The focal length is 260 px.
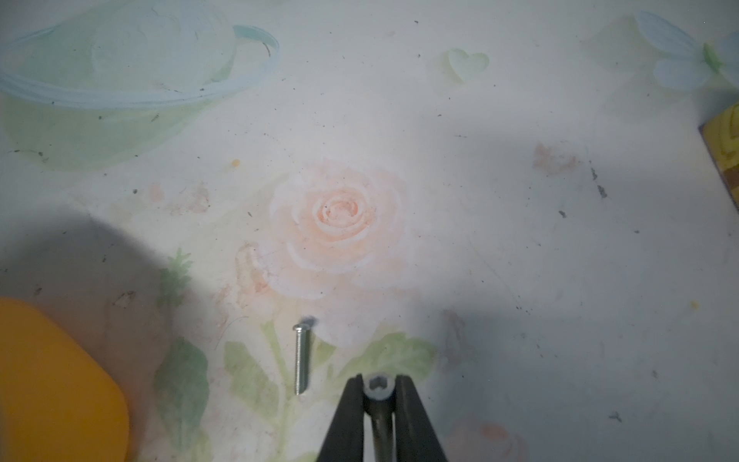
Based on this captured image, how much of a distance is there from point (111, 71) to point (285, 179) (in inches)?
8.16

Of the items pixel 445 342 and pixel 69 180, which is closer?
pixel 445 342

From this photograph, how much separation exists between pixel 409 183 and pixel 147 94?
0.24m

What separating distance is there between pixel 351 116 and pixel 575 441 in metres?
0.23

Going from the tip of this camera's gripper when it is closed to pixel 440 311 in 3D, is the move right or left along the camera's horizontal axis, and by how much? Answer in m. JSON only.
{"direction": "right", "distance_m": 0.039}

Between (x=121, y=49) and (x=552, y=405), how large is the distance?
430mm

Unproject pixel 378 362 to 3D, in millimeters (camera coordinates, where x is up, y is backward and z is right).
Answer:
(-64, -146, 3)

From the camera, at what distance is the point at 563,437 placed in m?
0.13

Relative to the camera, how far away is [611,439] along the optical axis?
0.426ft

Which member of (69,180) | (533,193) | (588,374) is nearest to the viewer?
(588,374)

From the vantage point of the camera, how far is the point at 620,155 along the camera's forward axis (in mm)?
184

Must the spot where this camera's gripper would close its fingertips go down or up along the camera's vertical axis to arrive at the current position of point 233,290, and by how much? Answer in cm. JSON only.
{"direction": "up", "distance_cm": 2.1}

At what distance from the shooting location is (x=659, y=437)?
0.424 ft

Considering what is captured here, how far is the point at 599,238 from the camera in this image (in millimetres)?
165

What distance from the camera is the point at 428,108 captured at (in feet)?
0.67

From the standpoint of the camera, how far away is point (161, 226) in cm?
18.0

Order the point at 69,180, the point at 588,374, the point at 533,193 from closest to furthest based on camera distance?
the point at 588,374, the point at 533,193, the point at 69,180

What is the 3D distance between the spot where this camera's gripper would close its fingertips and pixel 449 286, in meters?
0.08

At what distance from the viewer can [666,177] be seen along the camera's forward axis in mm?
177

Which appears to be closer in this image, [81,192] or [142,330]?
[142,330]

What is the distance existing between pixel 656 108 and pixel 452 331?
0.743 feet

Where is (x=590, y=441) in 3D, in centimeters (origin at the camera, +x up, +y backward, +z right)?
(-9.5, -13.0, 10.9)

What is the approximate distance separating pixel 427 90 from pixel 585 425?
22.7cm

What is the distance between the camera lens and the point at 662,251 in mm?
160

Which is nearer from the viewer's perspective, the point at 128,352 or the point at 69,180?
the point at 128,352

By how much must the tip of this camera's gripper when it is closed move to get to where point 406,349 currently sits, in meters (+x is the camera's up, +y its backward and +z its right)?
(-0.007, -0.052, 0.018)

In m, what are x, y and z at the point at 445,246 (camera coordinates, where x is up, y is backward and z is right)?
(-0.004, -0.167, 0.046)
